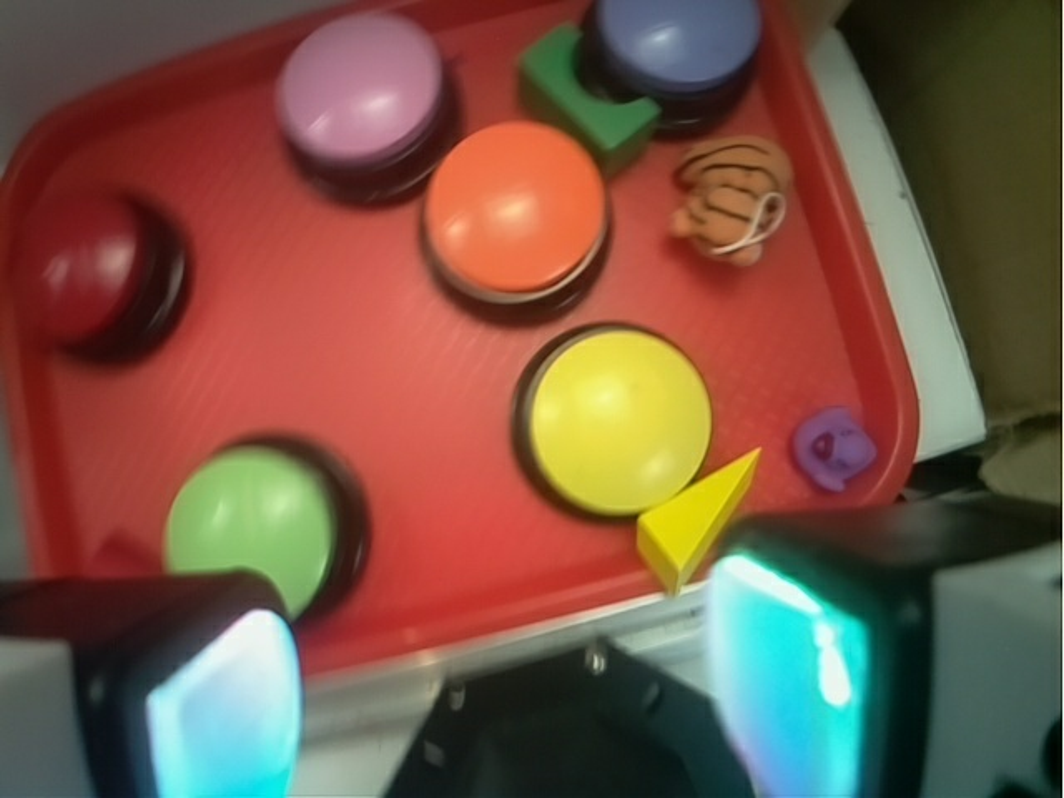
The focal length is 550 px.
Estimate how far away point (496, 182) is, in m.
0.224
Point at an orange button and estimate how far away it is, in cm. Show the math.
Location: (516, 203)
Edges: (426, 207), (605, 207)
Size in the image = 605 - 426 = 179 px
Real size ≈ 7.5 cm
Distance from the camera = focal length × real size / size in the image = 550 × 7.5 / 179 = 23.0 cm
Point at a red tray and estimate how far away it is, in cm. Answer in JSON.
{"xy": [320, 333], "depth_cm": 26.0}
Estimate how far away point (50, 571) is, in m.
0.247
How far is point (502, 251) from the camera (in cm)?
22.3
